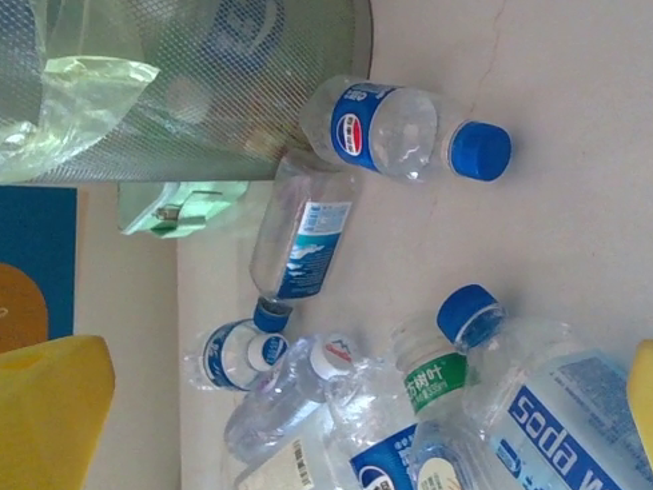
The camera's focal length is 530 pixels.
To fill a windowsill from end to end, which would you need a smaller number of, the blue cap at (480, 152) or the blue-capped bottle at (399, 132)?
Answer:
the blue-capped bottle
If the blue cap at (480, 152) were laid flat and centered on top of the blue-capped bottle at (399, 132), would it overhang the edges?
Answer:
no
